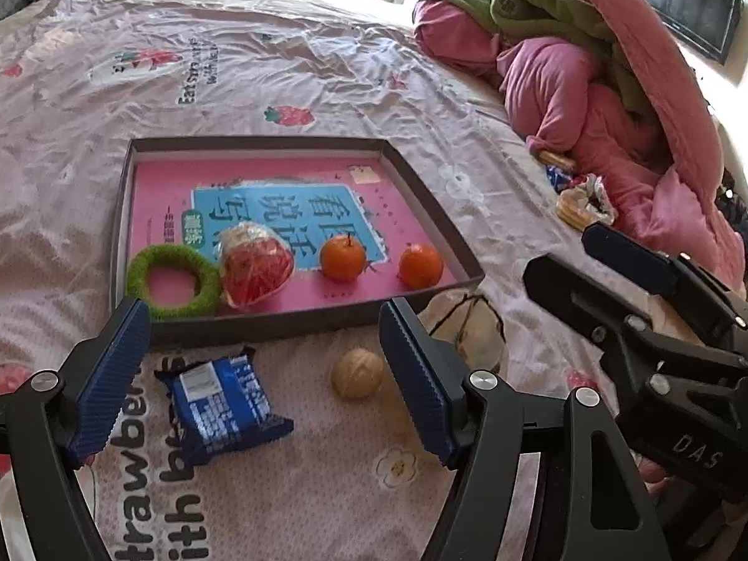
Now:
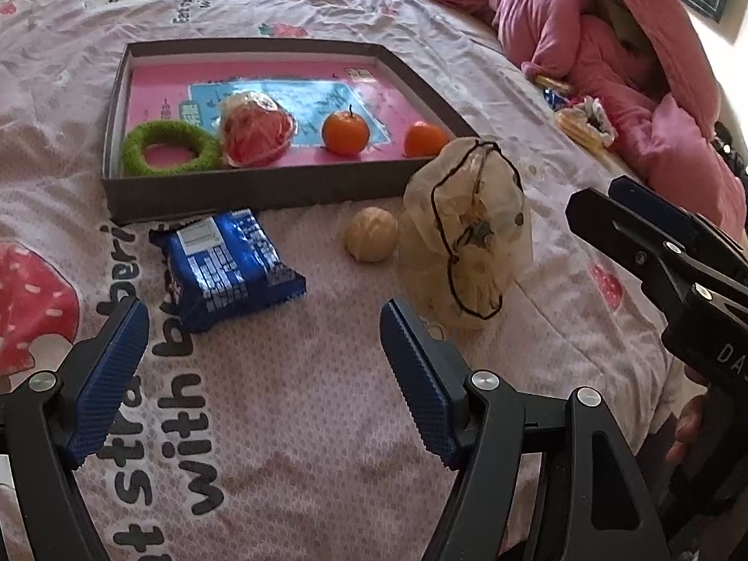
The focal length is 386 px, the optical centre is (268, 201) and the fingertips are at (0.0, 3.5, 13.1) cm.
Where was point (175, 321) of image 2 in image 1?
[179, 452]
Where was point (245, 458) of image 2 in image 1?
out of view
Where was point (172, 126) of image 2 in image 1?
[175, 253]
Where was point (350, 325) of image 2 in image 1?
[331, 454]
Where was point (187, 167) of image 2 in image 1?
[188, 309]
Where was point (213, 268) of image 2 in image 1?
[212, 416]
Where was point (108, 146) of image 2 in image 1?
[113, 275]
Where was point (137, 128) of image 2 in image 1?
[140, 255]
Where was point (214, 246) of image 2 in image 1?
[214, 394]
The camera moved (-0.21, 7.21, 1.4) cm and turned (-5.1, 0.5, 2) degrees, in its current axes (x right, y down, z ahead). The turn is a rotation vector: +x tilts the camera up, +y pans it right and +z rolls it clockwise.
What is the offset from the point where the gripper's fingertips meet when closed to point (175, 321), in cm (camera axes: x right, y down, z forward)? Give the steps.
Same point in image 1: (179, 452)
Lens distortion: too large to triangulate
Depth by eye ~ 18.7 cm
Right of the camera ~ -4.8 cm
Down from the camera ~ 6.2 cm
Offset = (right, down, depth) - fingertips = (-4.8, 6.2, 18.7) - (0.0, 3.5, 13.1) = (-4.8, 2.7, 5.6) cm
Is that point where the fingertips would close? no
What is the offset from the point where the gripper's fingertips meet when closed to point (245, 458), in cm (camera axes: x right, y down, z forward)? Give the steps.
Same point in image 1: out of view, so can't triangulate
Depth by eye ~ 14.5 cm
Right of the camera ~ -1.0 cm
Down from the camera ~ 11.5 cm
Offset = (right, down, depth) - fingertips = (-1.0, 11.5, 14.5) - (0.0, 3.5, 13.1) = (-1.0, 8.0, 1.4) cm
Is that point where the fingertips would close? no
